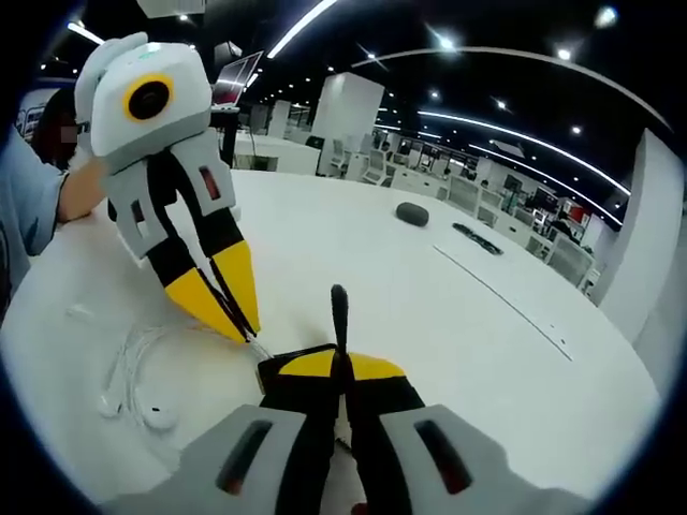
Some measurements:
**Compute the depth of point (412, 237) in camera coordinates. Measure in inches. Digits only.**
14.9

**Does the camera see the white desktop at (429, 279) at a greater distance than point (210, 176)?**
yes

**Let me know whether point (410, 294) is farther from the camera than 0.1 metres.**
yes

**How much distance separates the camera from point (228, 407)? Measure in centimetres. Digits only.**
8.3

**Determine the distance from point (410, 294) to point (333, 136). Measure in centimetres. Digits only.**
439.0

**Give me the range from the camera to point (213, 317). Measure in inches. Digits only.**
4.0

